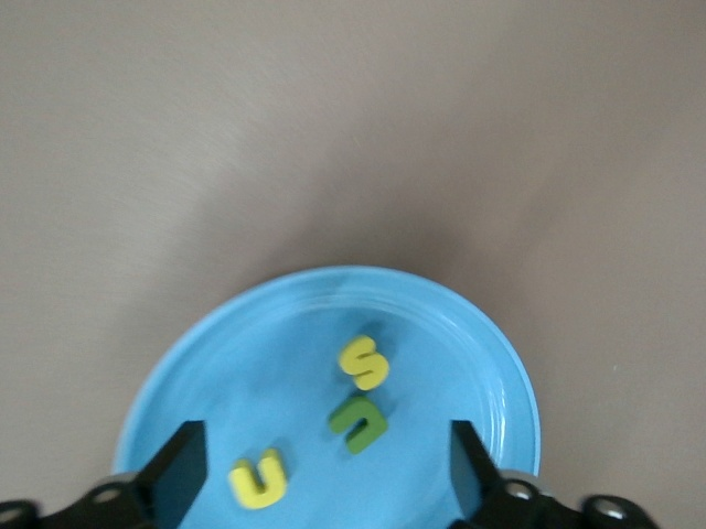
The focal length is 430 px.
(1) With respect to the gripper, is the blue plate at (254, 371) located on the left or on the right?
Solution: Left.
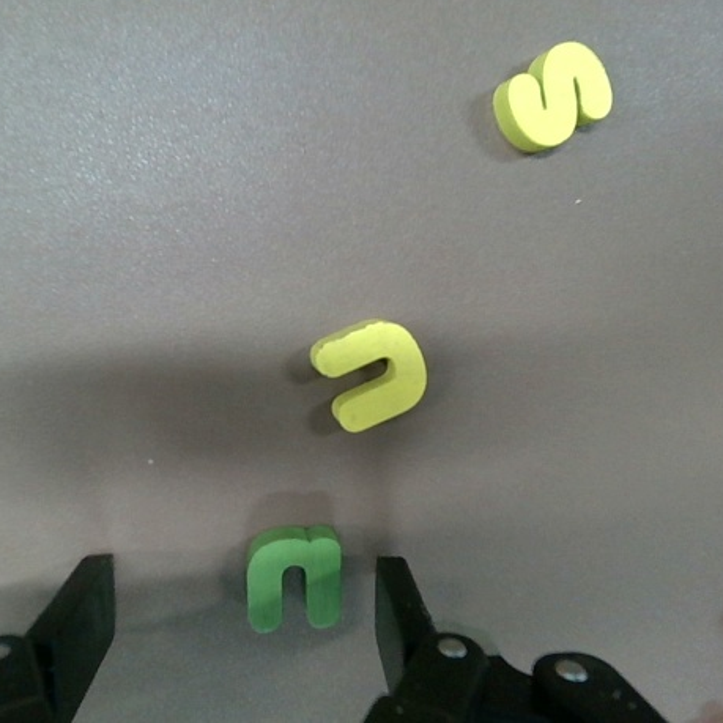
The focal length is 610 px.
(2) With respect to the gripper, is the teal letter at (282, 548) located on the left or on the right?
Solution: Right.
